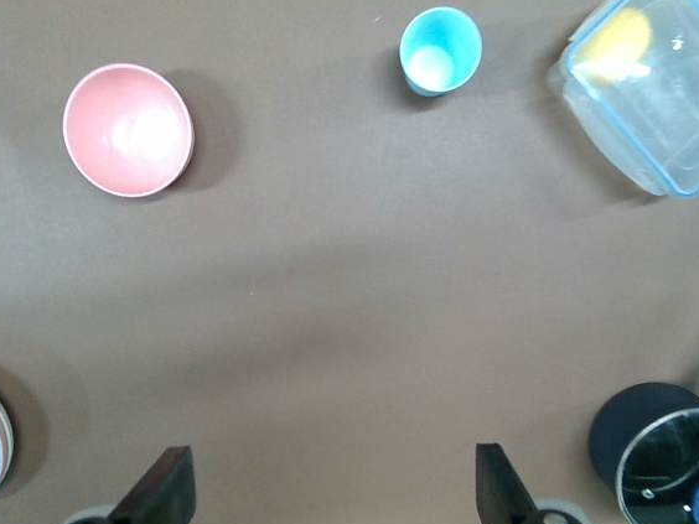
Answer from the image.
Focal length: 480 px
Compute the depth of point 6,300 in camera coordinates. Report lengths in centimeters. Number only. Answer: 61.0
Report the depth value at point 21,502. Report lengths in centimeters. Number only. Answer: 64.7
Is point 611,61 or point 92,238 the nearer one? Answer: point 611,61
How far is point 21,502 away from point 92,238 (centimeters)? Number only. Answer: 37.8
